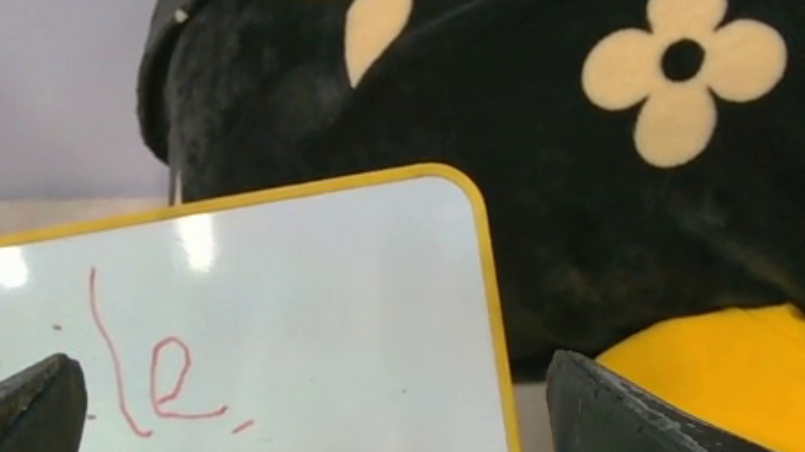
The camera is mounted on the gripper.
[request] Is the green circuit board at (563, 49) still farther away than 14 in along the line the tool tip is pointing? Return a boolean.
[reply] No green circuit board in view
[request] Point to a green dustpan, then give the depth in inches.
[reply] Not in this picture
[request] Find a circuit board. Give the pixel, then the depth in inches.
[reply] No circuit board in view
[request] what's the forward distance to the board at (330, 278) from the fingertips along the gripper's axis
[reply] About 5.9 in
